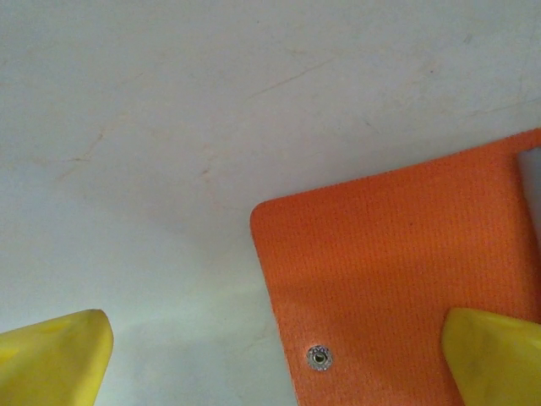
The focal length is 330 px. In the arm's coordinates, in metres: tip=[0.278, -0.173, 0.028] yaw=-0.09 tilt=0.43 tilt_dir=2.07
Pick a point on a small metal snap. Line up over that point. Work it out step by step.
Small metal snap: at (318, 355)
Spot straight below the gripper: (284, 311)
Error right in the picture ≈ 0.010 m
Error up in the picture ≈ -0.013 m
Picture right, in the arm's axes = (cos(yaw), sin(yaw)) = (cos(-0.09), sin(-0.09)) = (0.996, -0.090)
Picture up, in the arm's axes = (-sin(yaw), cos(yaw)) = (0.090, 0.996)
Move = error right * picture right + error up * picture up = 0.010 * (0.996, -0.090) + (-0.013) * (0.090, 0.996) = (0.009, -0.014) m
Goal = tip + move = (0.278, -0.173) + (0.009, -0.014) = (0.287, -0.187) m
Distance to move = sqrt(0.009^2 + (-0.014)^2) = 0.017 m
Lined up before moving (within 0.02 m)? 0.017 < 0.02, so yes
